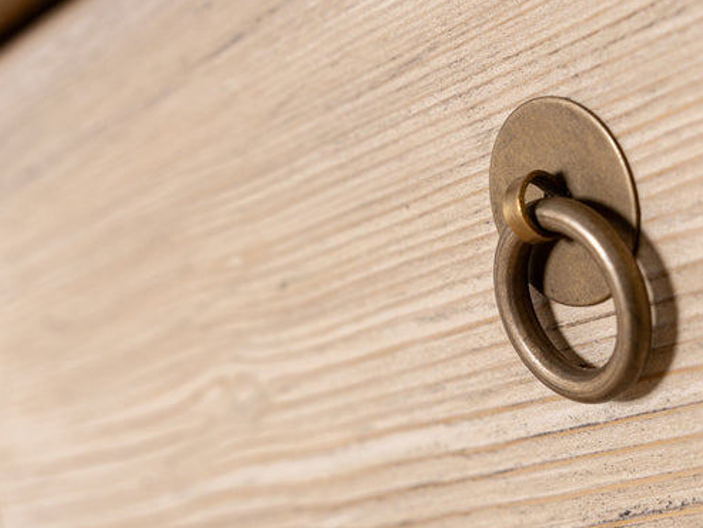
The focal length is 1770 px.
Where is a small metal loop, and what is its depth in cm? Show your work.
Position in the image: (621, 293)
Endpoints: (542, 199), (605, 398)
Size in the image = sqrt((605 - 542)**2 + (398 - 199)**2) = 209 px
True size ~ 3.9 cm
Distance from the camera = focal length * true size / size in the image = 1770 * 3.9 / 209 = 33.0 cm
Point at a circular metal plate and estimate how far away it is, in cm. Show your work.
Position in the image: (583, 179)
Endpoints: (546, 99), (592, 303)
Size in the image = sqrt((592 - 546)**2 + (303 - 99)**2) = 209 px
True size ~ 4.0 cm
Distance from the camera = focal length * true size / size in the image = 1770 * 4.0 / 209 = 33.9 cm
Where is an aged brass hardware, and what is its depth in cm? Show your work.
Position in the image: (568, 241)
Endpoints: (545, 99), (593, 401)
Size in the image = sqrt((593 - 545)**2 + (401 - 99)**2) = 306 px
True size ~ 5.9 cm
Distance from the camera = focal length * true size / size in the image = 1770 * 5.9 / 306 = 34.1 cm
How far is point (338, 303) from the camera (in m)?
0.397
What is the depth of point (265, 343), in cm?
42.0
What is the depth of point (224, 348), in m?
0.432
